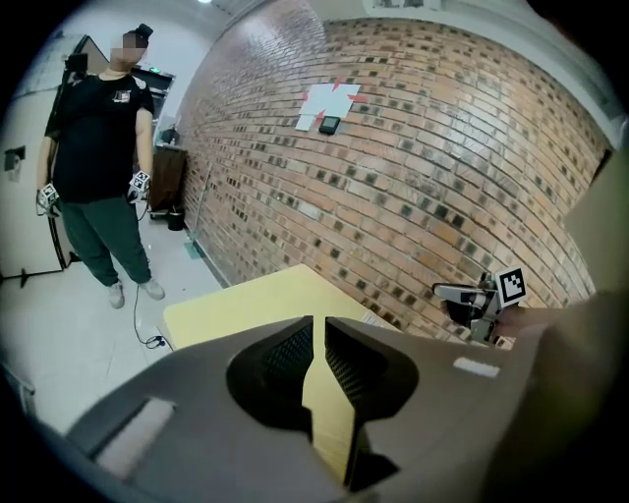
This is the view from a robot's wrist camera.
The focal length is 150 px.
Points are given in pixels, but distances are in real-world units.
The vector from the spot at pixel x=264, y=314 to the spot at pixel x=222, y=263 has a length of 107.5 centimeters.
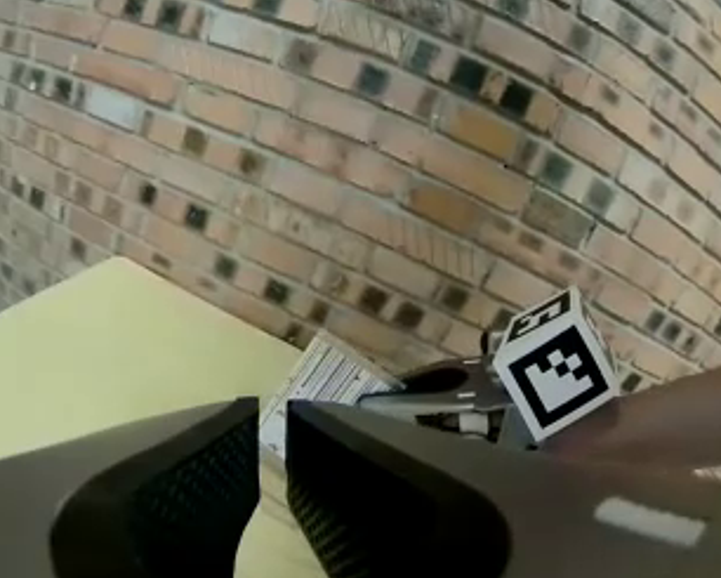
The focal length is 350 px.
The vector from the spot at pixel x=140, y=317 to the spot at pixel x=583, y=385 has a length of 52.9 centimeters.
